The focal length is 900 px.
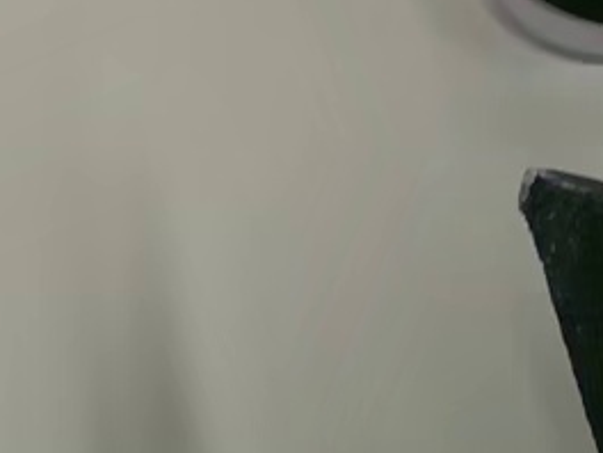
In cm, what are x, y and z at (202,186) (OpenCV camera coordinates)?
(-2.2, -0.9, 19.8)

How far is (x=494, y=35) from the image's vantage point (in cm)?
21.9

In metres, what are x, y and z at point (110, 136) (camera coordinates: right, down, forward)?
(-0.044, -0.021, 0.203)

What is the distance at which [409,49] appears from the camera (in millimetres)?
216

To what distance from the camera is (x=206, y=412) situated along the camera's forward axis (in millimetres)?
176

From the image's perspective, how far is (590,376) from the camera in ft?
0.318

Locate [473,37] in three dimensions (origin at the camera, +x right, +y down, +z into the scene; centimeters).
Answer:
(4.0, -4.5, 21.8)

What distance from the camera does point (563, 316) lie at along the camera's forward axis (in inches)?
4.06

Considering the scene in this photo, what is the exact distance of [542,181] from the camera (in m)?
0.106

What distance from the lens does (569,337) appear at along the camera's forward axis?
0.101 metres

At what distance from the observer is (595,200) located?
0.096 m

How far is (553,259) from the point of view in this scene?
10.4 cm
